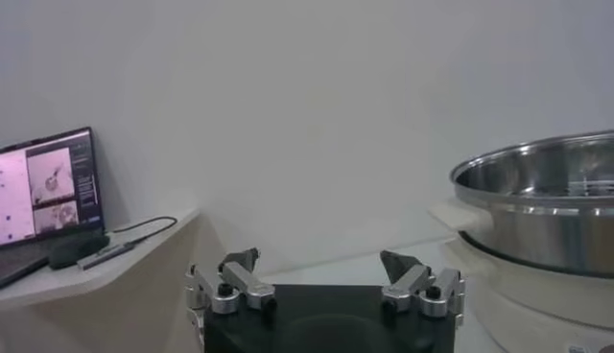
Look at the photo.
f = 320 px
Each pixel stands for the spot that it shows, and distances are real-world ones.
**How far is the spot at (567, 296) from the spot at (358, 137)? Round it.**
~19 in

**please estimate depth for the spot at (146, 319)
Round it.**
That's 33 in.

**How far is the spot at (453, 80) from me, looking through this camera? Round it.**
26 in, roughly.

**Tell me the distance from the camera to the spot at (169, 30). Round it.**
Close to 28 in.

